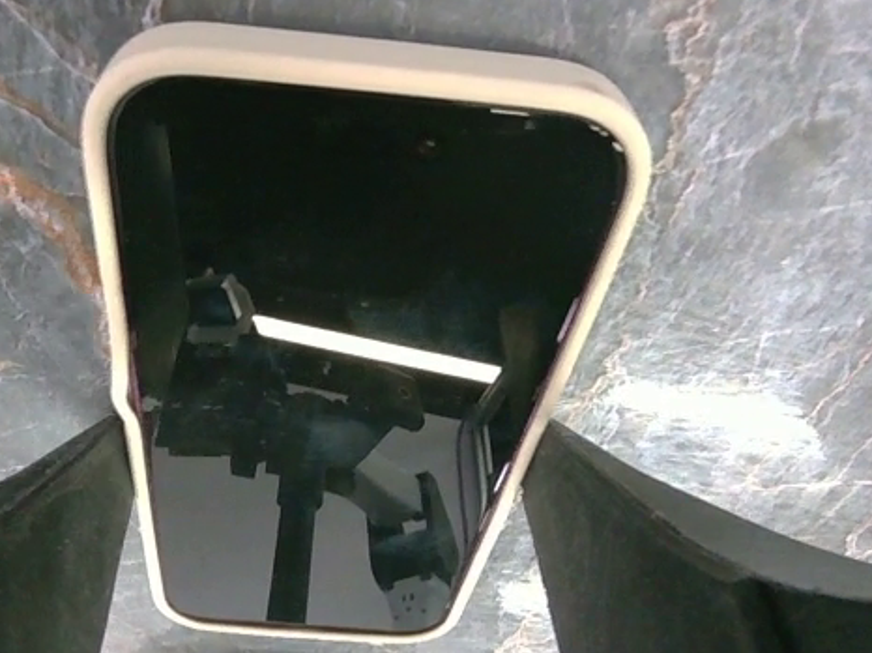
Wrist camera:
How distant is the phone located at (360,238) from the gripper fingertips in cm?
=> Approximately 5 centimeters.
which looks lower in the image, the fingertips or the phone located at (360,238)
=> The fingertips.
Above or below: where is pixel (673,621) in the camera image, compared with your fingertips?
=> Below.
